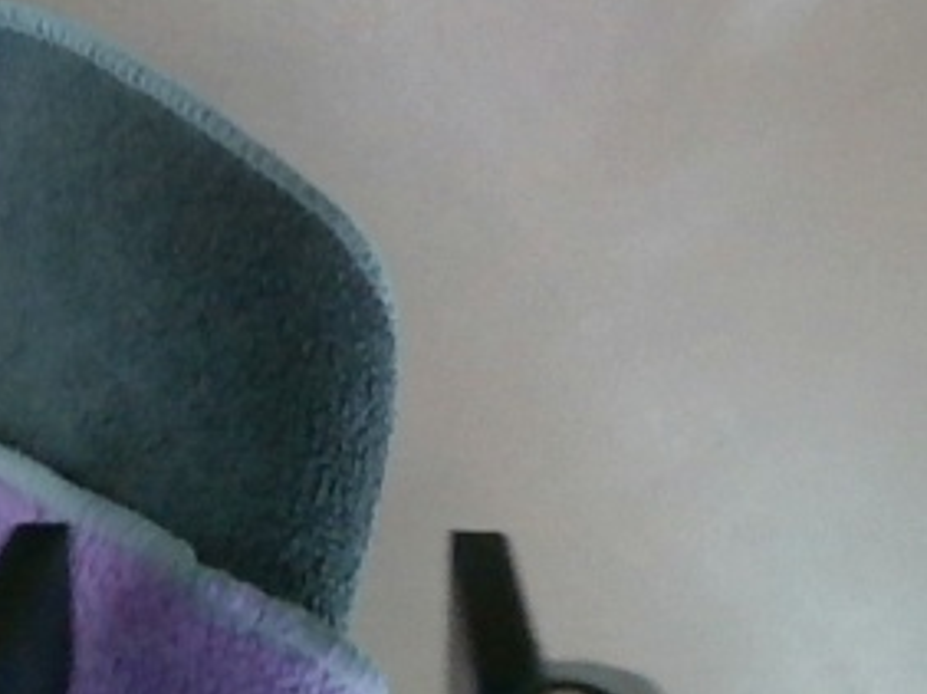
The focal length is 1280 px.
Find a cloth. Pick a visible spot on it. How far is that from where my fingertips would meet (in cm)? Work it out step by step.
Where the fingertips would meet: at (259, 644), depth: about 16.4 cm
Cloth: at (172, 330), depth: about 20.9 cm
Forward = object depth - fingertip depth = 20.9 - 16.4 = 4.5 cm
Right of the fingertips: about -1.7 cm
Down from the fingertips: about -3.5 cm
Distance = sqrt(forward^2 + right^2 + down^2) = sqrt(4.5^2 + (-1.7)^2 + (-3.5)^2) = 5.9 cm
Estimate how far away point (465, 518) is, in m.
0.703
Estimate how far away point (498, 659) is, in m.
0.128
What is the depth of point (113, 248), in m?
0.217
